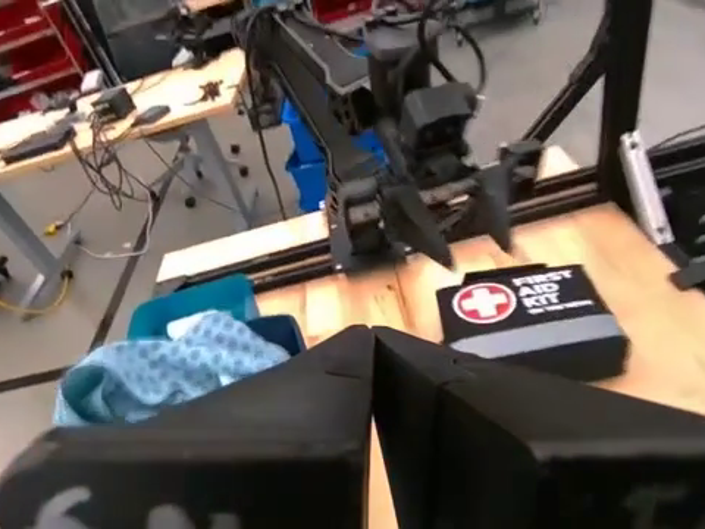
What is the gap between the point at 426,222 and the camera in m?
0.390

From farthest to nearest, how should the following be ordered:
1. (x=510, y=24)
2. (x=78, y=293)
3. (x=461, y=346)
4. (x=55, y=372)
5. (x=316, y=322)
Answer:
(x=510, y=24) > (x=78, y=293) > (x=55, y=372) > (x=316, y=322) > (x=461, y=346)

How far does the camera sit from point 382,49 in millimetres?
395

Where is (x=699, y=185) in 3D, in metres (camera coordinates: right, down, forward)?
(0.494, -0.112, 0.698)

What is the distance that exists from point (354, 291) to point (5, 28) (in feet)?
13.808

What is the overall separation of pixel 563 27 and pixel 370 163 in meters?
3.223

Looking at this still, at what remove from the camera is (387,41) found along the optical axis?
15.76 inches

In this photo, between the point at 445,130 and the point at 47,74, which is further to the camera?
the point at 47,74

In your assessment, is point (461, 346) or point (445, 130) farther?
point (461, 346)

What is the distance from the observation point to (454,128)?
1.255 feet

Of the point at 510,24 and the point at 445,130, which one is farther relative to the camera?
the point at 510,24

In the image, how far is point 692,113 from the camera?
2.251m

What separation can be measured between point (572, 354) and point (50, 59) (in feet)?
14.535

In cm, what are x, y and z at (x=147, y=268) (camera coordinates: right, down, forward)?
(-106.4, 1.9, 241.3)

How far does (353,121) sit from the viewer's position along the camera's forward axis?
484mm

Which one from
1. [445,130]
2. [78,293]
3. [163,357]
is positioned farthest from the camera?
[78,293]

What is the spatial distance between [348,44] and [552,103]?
0.281 meters

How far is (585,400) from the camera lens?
6.1cm

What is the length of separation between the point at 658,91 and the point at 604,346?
2.541 m

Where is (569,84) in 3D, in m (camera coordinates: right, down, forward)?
(0.272, -0.227, 0.612)

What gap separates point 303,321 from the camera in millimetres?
685

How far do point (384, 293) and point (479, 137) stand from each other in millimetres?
2006

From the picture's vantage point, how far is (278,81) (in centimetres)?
65.0
